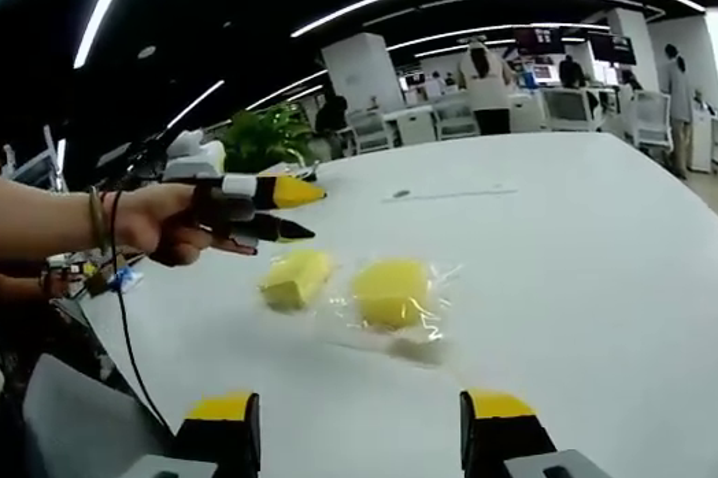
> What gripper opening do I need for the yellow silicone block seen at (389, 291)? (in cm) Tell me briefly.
In reality, the yellow silicone block seen at (389, 291) is 7.6 centimetres wide.
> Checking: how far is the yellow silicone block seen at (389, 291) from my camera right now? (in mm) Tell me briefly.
The camera is separated from the yellow silicone block seen at (389, 291) by 288 millimetres.
